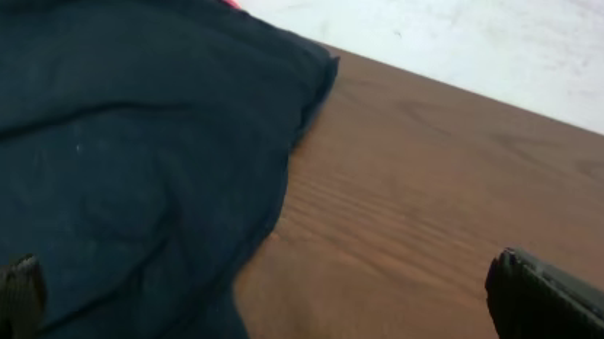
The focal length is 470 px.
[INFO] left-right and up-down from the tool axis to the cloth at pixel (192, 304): 3.7 cm left, 11.8 cm down
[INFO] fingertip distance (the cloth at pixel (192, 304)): 15.7 cm
